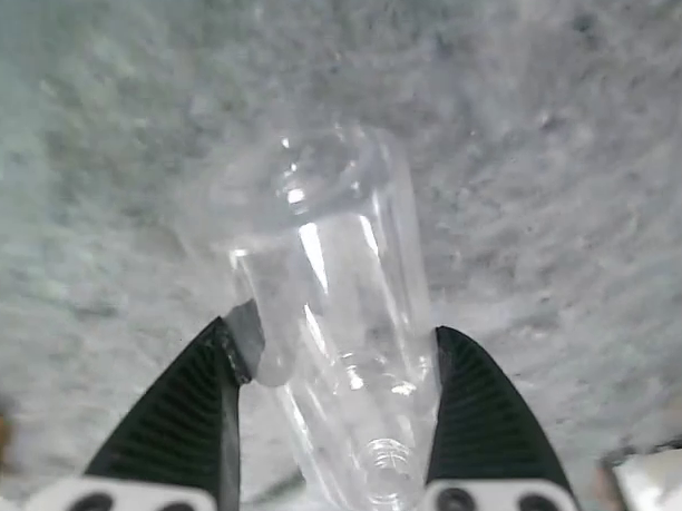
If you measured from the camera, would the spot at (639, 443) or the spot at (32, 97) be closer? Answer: The spot at (32, 97).
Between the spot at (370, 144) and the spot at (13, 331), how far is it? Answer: Somewhere around 4 inches.
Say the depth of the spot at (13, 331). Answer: About 5 inches.
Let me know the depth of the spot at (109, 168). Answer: Looks like 5 inches.
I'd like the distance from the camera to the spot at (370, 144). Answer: It's 5 inches away.
